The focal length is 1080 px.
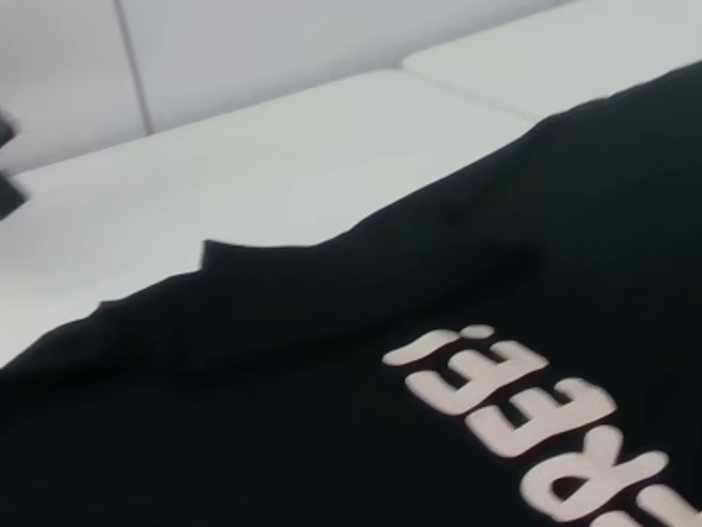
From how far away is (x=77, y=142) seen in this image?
2.604 ft

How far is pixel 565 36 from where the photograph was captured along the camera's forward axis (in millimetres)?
861

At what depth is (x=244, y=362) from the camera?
18.97 inches

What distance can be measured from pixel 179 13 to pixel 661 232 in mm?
415

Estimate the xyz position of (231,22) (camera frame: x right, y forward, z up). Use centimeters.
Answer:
(-8.9, 81.3, 18.1)

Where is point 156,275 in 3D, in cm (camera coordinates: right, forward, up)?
(-10.5, 59.4, -0.6)

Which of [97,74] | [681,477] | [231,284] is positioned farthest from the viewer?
[97,74]

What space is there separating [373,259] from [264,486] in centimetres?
16.6

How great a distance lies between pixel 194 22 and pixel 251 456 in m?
0.46

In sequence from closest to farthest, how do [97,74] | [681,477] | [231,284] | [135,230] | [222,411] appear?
[681,477]
[222,411]
[231,284]
[135,230]
[97,74]

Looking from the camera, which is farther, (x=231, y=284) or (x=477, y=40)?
(x=477, y=40)

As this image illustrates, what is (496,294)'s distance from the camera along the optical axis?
50.6 centimetres

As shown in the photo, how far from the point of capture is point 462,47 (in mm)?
880

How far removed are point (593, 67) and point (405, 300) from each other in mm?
353

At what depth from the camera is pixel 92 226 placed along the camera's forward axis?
0.67 m

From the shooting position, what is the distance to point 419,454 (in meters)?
0.41

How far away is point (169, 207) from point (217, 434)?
0.867 ft

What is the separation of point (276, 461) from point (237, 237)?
22.6 centimetres

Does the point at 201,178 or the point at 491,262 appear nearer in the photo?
the point at 491,262

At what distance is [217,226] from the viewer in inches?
25.13

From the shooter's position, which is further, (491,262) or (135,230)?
(135,230)

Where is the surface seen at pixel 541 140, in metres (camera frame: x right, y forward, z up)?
(0.117, 0.660, 0.075)

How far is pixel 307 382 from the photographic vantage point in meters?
0.46
